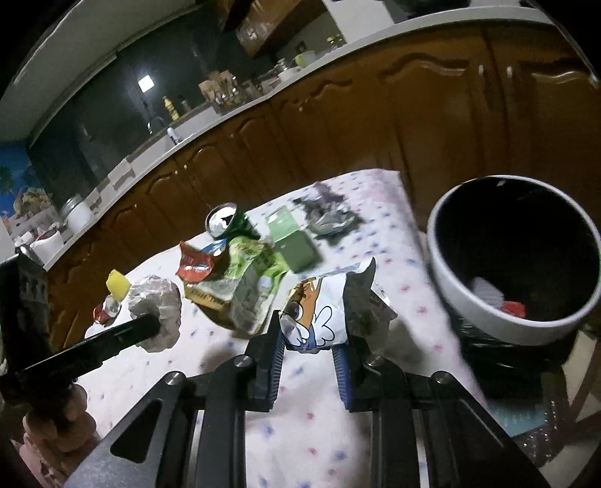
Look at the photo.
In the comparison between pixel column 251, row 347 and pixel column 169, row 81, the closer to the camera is pixel column 251, row 347.
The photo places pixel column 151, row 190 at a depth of 1.179 m.
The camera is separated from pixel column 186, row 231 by 1.390 m.
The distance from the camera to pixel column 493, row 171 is 0.409 m.
